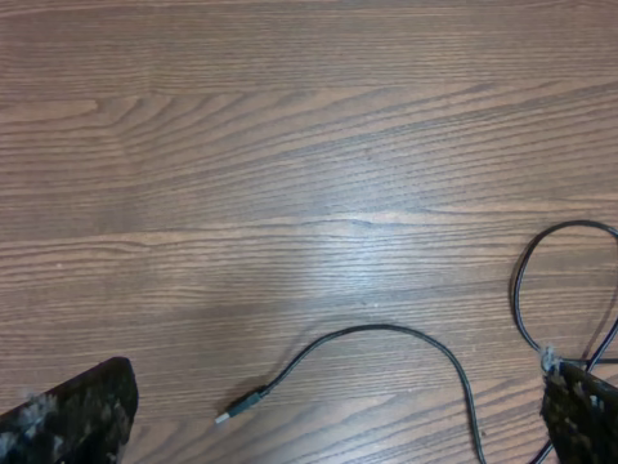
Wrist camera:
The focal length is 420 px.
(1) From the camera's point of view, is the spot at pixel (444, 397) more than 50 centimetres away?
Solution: No.
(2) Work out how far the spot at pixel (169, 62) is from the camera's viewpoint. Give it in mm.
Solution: Around 395 millimetres.
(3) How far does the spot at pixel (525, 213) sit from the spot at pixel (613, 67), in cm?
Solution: Around 18.8 centimetres.
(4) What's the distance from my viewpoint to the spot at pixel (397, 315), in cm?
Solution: Around 37.0 centimetres.
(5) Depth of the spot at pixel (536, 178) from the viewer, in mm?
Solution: Around 389 millimetres.
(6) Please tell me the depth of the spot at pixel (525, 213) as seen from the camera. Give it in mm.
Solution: Around 385 millimetres.
